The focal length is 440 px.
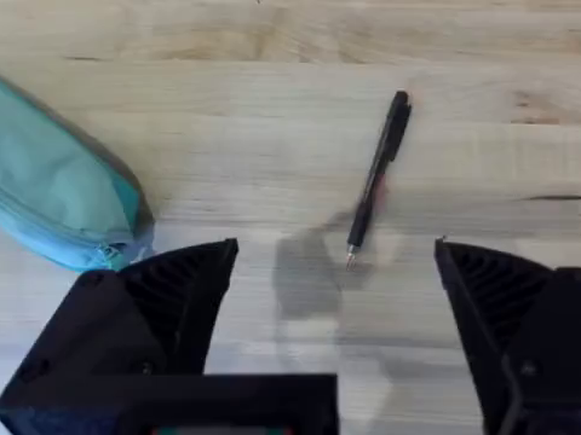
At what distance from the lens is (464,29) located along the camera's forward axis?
347 mm

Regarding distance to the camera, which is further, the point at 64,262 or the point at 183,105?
the point at 183,105

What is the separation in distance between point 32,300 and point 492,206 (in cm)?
38.2

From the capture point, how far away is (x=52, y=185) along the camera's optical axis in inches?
12.40

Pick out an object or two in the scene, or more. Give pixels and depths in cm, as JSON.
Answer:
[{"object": "bag", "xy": [36, 181], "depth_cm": 31.1}, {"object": "pen", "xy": [378, 175], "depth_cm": 34.5}]

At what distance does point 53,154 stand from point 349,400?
0.29 meters

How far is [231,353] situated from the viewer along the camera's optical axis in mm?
363

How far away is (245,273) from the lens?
363 mm

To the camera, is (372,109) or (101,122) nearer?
(372,109)

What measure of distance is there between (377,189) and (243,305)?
0.14 meters

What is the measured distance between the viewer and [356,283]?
0.35m

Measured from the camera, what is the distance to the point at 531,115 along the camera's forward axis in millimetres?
338

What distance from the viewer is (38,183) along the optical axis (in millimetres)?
310

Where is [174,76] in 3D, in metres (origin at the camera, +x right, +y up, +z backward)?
(-0.095, 0.117, -0.376)

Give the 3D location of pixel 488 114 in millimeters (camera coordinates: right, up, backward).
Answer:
(159, 84, -343)

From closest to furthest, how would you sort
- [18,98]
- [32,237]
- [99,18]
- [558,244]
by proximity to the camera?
1. [32,237]
2. [558,244]
3. [18,98]
4. [99,18]

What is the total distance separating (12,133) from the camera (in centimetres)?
32.1

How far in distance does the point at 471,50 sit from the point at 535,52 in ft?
0.17
